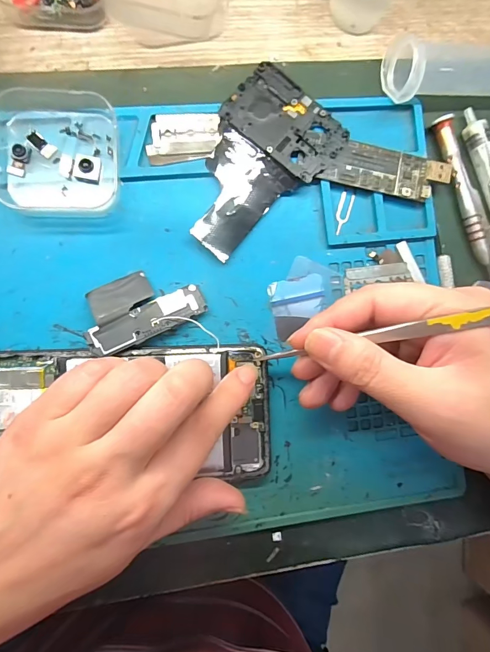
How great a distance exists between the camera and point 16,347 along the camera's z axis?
0.201 metres

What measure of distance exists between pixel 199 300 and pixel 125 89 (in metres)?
0.132

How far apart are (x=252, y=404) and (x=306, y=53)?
0.722 feet

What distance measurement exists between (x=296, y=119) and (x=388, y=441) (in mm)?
199

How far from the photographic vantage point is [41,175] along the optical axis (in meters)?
0.201

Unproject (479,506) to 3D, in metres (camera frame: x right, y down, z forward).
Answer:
(0.146, 0.113, 0.236)

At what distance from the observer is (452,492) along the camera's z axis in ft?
0.754

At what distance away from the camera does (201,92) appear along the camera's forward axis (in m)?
0.217

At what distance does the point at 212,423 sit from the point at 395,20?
275 mm

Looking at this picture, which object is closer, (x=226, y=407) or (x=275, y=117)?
(x=226, y=407)

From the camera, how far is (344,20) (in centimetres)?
23.0

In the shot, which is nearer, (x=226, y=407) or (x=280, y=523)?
(x=226, y=407)

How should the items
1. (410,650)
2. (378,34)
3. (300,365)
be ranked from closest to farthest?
1. (300,365)
2. (378,34)
3. (410,650)

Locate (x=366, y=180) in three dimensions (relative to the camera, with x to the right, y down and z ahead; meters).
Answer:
(0.072, -0.087, 0.225)

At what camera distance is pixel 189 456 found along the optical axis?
0.555ft

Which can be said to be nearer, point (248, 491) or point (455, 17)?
point (248, 491)

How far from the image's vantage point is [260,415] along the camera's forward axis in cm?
21.1

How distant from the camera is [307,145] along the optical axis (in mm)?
219

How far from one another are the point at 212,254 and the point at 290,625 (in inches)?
14.68

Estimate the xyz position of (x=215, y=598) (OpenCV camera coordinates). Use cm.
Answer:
(-2.7, 24.5, 33.2)

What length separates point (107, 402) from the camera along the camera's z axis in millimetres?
151

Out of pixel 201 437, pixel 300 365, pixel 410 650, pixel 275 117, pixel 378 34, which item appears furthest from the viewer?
pixel 410 650

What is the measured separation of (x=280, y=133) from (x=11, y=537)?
0.776ft
